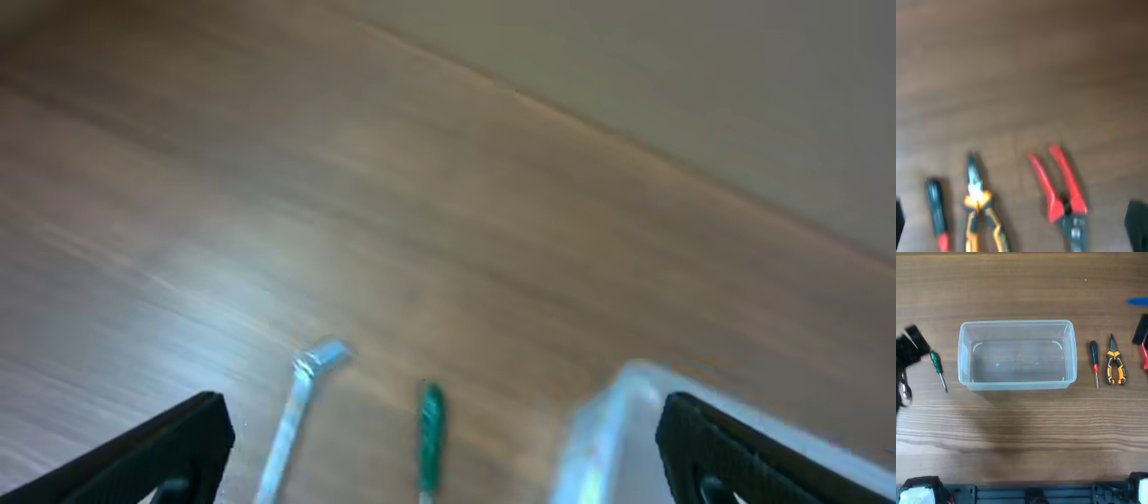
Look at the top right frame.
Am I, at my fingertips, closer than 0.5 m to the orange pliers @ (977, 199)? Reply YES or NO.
YES
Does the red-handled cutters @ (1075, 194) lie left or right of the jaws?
right
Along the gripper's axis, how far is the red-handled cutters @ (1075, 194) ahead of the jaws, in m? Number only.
0.170
